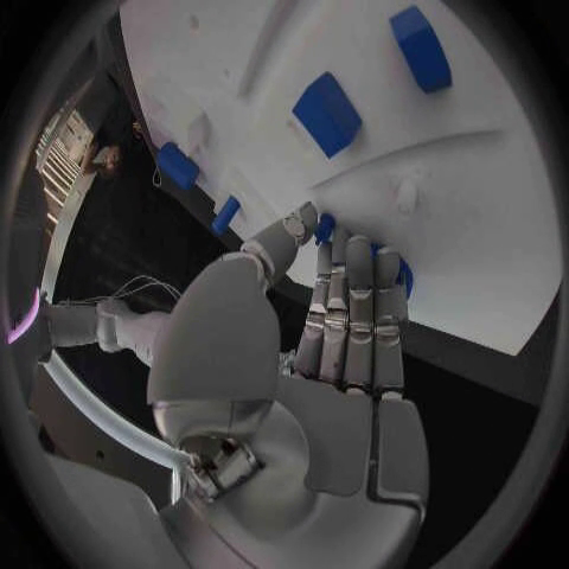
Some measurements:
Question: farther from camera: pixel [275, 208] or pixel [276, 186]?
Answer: Pixel [275, 208], I'd say.

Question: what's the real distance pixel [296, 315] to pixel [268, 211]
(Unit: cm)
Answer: About 89.5 cm apart.

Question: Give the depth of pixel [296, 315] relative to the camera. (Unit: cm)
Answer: The camera is 102.9 cm from pixel [296, 315].

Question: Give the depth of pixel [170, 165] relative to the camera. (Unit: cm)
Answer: About 16.2 cm from the camera.

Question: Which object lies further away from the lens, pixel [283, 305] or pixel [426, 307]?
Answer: The more distant is pixel [283, 305].

